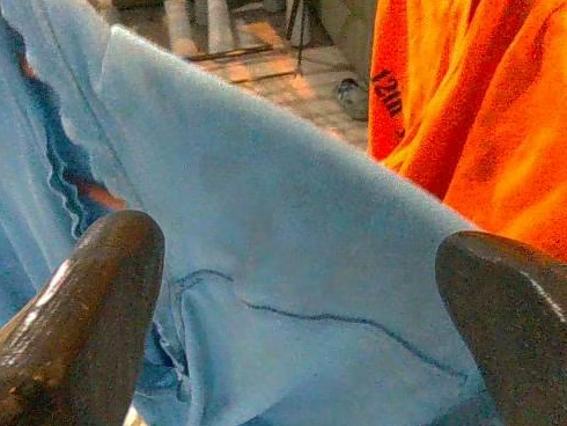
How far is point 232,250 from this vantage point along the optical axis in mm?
145

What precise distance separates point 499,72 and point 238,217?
0.161 m

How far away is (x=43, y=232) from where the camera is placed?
182mm

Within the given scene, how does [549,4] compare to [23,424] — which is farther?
[549,4]

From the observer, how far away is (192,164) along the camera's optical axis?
0.131m

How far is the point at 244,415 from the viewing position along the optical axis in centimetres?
19.5

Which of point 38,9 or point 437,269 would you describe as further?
point 38,9

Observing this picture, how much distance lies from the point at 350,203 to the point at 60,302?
0.069 m

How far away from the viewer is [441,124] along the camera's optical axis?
0.272m

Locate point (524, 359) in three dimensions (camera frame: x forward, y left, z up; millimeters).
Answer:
(75, -39, -23)

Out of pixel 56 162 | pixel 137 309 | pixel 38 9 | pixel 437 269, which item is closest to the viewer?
pixel 137 309

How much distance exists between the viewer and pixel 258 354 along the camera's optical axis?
0.165 meters

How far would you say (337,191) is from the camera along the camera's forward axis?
11.4 cm

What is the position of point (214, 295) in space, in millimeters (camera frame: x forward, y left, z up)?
(162, 24, -29)

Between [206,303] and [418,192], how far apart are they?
90mm

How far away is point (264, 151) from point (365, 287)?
0.044 metres

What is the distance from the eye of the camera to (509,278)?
0.258 ft

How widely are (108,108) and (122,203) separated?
0.116 feet

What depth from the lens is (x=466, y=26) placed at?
0.265m

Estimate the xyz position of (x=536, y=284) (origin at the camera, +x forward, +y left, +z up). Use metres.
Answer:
(0.073, -0.039, -0.011)

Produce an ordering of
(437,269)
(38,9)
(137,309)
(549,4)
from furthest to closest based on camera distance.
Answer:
1. (549,4)
2. (38,9)
3. (437,269)
4. (137,309)

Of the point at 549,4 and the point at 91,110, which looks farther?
the point at 549,4
